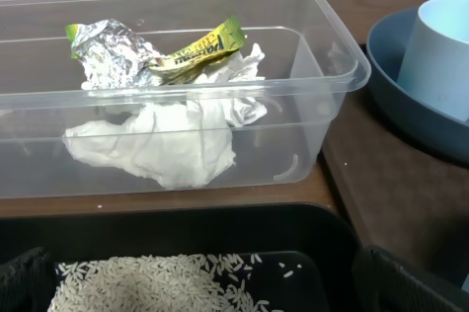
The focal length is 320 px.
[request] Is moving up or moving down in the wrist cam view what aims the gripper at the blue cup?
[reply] up
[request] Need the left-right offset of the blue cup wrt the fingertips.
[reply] right by 172 millimetres
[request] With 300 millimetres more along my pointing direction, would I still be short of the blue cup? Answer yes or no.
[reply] no
